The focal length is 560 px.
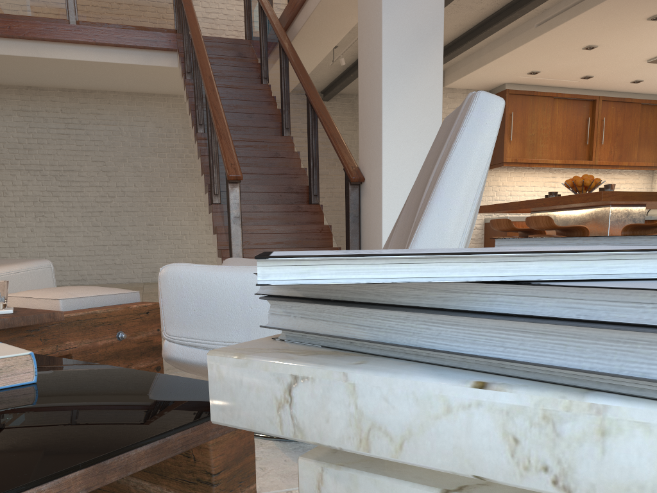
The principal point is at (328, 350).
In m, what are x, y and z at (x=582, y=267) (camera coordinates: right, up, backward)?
(0.14, 0.05, -0.31)

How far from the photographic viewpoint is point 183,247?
9.07 metres

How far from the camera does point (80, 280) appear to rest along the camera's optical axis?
28.5ft

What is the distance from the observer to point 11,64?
7074mm

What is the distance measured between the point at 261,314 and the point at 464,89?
8.30 metres

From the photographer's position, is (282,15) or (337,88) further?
(337,88)

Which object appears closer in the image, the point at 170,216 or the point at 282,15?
the point at 282,15

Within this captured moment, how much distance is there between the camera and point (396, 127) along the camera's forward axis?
376cm

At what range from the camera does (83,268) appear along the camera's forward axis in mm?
8672

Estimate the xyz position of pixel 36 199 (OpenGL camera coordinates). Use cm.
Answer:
(-434, 225, -832)

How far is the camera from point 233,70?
6.97 m

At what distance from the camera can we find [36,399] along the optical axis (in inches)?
34.6

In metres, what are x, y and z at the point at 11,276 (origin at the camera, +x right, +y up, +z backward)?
(-1.50, 0.35, -2.65)

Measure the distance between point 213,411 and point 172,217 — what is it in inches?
359

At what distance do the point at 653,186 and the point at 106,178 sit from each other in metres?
9.13

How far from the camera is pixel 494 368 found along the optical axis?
332mm

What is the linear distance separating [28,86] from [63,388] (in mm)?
8948

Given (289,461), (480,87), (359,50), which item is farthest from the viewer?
(480,87)

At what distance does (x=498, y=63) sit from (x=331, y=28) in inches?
97.2

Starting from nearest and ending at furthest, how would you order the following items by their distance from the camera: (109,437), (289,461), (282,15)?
(109,437), (289,461), (282,15)

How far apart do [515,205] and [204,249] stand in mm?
5523

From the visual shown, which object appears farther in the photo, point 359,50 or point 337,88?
point 337,88

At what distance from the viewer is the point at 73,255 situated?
8.60 m
